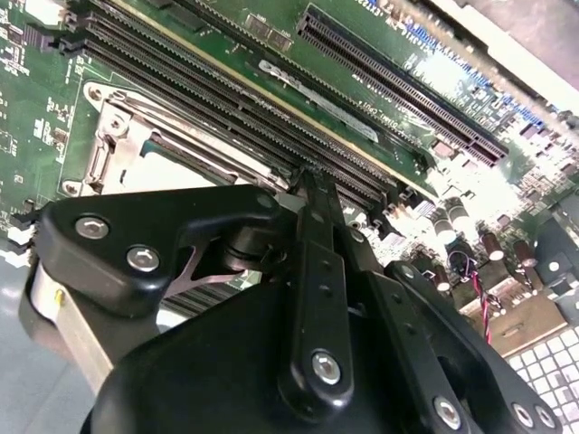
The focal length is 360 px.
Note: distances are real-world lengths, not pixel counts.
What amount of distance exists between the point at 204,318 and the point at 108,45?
11.4cm

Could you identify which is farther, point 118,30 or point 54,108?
point 54,108

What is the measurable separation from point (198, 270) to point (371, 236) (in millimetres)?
96

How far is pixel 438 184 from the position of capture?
0.135 meters

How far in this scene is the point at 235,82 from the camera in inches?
5.32

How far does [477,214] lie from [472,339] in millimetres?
84

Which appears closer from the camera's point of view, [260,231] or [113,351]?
[113,351]

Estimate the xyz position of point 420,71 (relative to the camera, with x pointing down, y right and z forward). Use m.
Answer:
(-0.051, 0.048, 0.128)

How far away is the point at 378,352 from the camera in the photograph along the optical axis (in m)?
0.080

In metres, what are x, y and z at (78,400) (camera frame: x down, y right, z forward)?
(0.093, -0.104, 0.175)

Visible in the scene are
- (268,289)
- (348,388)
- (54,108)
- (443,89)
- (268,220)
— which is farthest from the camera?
(54,108)

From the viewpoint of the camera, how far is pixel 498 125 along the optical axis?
0.137 metres

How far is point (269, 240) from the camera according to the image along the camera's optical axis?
0.112 meters

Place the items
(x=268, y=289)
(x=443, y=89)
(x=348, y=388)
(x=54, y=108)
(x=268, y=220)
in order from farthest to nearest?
(x=54, y=108) > (x=443, y=89) > (x=268, y=220) > (x=268, y=289) > (x=348, y=388)

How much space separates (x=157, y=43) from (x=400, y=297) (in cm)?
12.0

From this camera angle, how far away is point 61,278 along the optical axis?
71 mm

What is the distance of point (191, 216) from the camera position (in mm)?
93

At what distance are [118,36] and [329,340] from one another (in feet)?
0.417

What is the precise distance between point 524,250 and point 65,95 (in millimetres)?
214

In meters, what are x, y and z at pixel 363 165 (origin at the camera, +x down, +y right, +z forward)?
(-0.021, 0.032, 0.154)

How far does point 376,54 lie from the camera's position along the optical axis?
0.122m

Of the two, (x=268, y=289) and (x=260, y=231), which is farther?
(x=260, y=231)

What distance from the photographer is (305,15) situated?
0.112m
